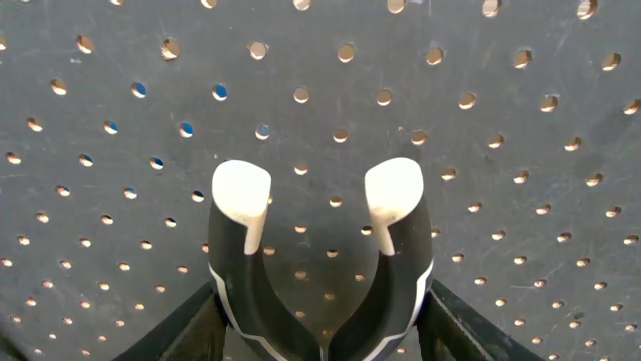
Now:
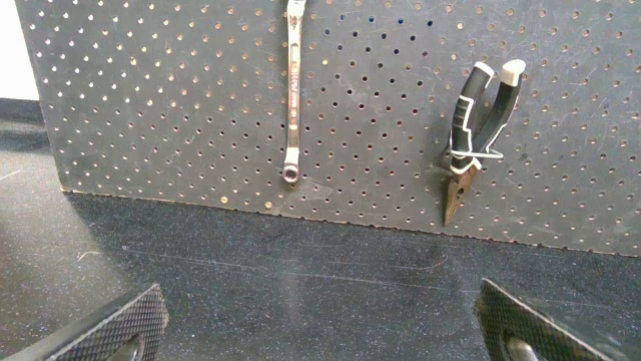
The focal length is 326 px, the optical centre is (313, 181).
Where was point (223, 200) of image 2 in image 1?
out of view
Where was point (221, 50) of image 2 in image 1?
out of view
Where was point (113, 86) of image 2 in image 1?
out of view
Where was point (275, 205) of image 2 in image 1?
out of view
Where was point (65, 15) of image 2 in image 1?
out of view
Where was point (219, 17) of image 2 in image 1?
out of view
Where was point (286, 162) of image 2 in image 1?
out of view
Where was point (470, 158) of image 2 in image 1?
out of view
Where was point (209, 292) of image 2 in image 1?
out of view
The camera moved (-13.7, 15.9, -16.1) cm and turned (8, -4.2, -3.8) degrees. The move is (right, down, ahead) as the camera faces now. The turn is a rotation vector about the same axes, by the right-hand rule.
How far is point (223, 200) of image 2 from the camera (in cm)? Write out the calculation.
In image 1: out of view, so can't triangulate
Depth ≈ 37.8 cm
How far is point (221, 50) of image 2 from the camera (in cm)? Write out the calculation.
In image 1: out of view, so can't triangulate
Depth ≈ 31.5 cm
